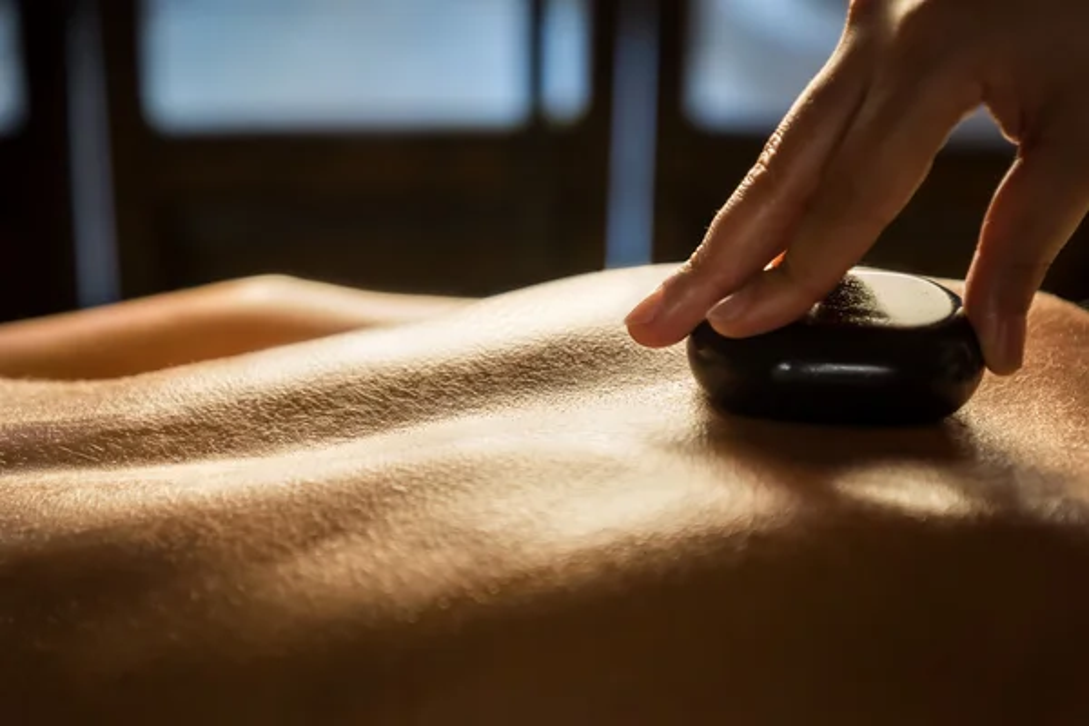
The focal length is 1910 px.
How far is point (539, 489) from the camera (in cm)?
46.1
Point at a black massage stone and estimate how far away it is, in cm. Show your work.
Location: (852, 358)
Edges: (696, 376), (975, 343)
Span in the image = √((975 - 696)² + (376 - 343)²) = 281 px
Actual span ≈ 7.4 cm
Depth = focal length · actual span / span in the image = 1910 · 7.4 / 281 = 50.3 cm
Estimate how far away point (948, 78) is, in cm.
49.3
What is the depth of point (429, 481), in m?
0.469
